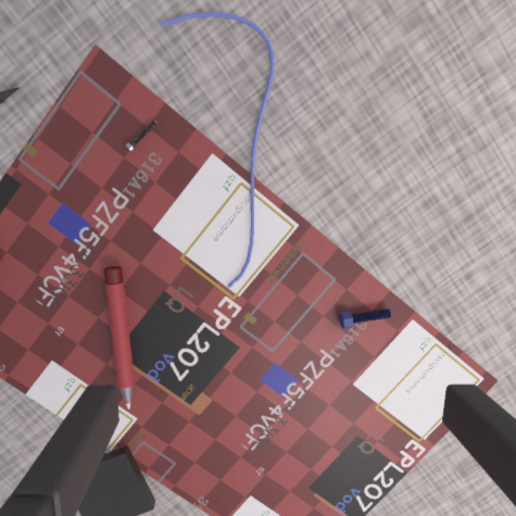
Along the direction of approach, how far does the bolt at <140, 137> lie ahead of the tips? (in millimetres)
About 216 millimetres
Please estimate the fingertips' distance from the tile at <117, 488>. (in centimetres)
About 31.9 centimetres
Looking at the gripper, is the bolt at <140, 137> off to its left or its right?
Left
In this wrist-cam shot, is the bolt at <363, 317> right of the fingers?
Yes
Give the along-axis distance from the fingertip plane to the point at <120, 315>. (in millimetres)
About 204 millimetres
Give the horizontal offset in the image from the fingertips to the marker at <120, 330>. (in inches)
Left by 3.9 inches
